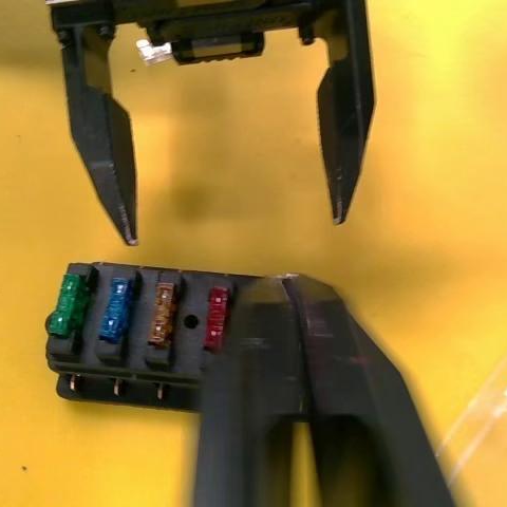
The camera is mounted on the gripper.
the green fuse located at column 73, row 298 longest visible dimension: 1.9 centimeters
